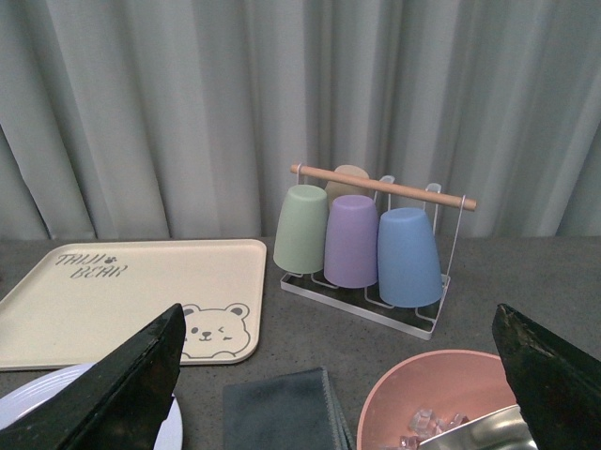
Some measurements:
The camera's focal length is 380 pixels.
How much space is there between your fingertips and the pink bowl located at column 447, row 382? approx. 12.0 inches
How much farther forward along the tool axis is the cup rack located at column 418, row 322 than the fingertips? approx. 11.6 inches
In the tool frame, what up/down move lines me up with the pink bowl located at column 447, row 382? down: 9.0 inches
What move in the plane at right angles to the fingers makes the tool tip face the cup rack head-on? right: 5.8 inches, then down: 11.3 inches
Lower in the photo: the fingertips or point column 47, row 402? point column 47, row 402
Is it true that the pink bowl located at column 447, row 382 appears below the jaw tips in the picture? yes
